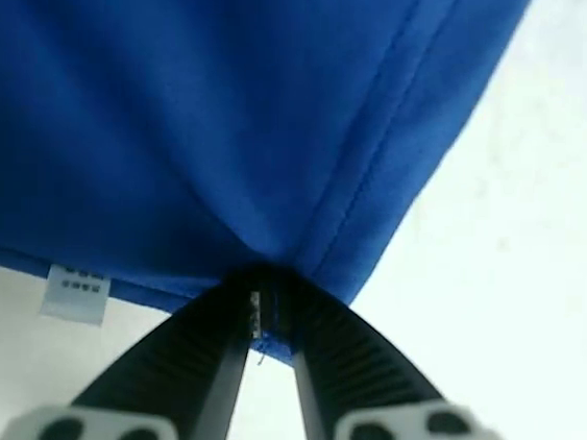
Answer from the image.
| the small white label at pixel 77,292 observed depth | 0.132 m. |
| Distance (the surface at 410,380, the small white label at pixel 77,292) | 0.093 m. |
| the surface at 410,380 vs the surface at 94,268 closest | The surface at 410,380. |
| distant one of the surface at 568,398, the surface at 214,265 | The surface at 568,398. |
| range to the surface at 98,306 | 0.132 m. |
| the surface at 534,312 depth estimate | 0.141 m. |
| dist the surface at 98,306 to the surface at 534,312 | 0.126 m. |
